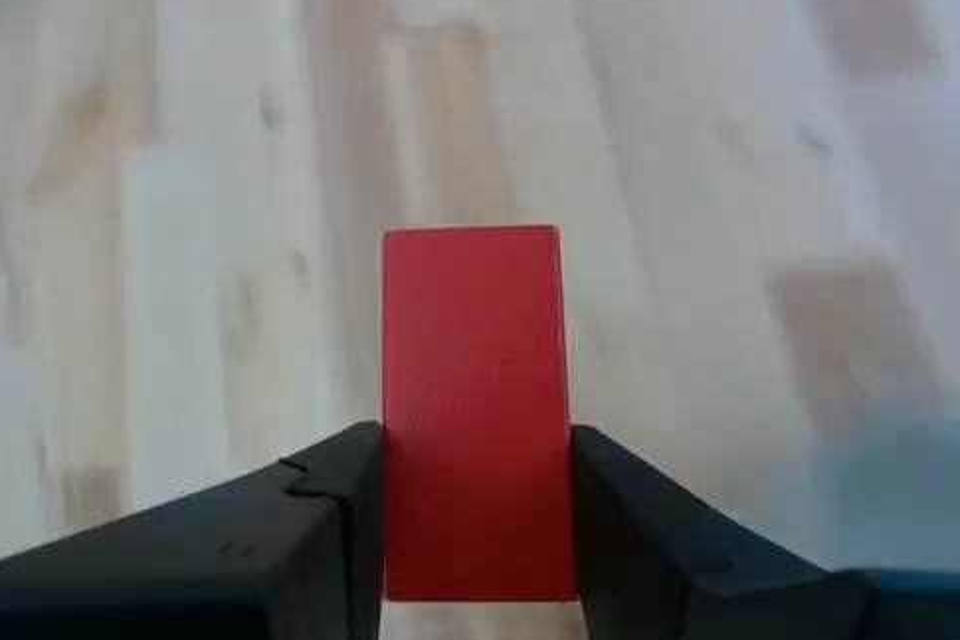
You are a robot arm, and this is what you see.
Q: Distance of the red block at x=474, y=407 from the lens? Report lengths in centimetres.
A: The depth is 10.3 centimetres.
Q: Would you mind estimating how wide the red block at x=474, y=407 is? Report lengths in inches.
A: Something like 1.2 inches.
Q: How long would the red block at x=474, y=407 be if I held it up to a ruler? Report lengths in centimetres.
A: 6.0 centimetres or so.
